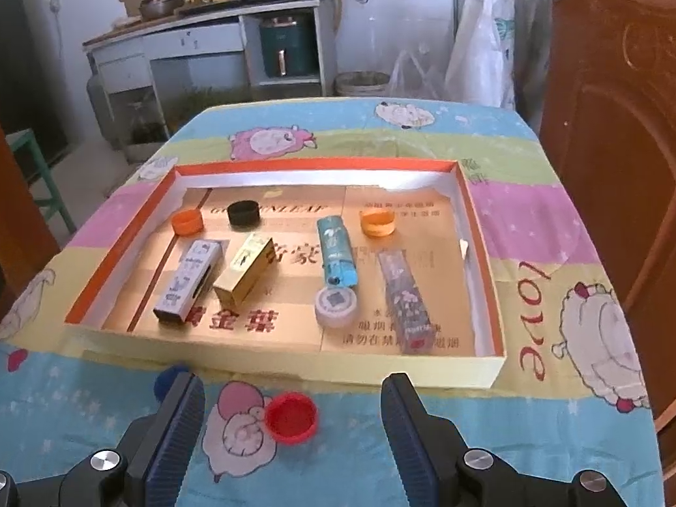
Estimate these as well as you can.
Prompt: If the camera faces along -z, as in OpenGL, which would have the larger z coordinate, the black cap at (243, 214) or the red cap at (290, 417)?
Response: The red cap

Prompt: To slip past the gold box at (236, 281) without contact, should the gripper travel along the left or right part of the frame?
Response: Right

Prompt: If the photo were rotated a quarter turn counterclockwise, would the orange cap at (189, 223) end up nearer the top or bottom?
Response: Bottom

